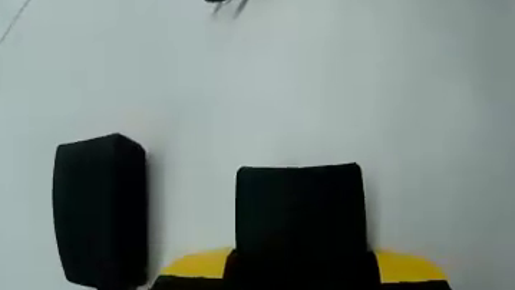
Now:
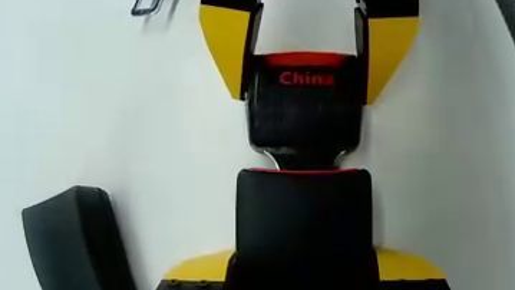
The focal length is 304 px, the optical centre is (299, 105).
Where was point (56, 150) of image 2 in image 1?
[104, 107]
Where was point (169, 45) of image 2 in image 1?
[235, 34]
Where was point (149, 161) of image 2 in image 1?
[194, 134]
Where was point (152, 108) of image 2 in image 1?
[208, 87]
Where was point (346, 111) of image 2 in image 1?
moved
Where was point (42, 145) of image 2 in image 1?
[90, 101]
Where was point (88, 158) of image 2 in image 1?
[134, 120]
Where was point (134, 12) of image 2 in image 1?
out of view
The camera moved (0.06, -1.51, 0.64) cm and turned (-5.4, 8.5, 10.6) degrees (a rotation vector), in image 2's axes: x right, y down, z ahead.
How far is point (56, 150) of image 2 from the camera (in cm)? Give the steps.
In image 1: (104, 107)
Lens distortion: too large to triangulate
Estimated depth: about 13.8 cm
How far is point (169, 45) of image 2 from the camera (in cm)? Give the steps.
In image 1: (235, 34)
Lens distortion: too large to triangulate
Estimated depth: about 16.4 cm
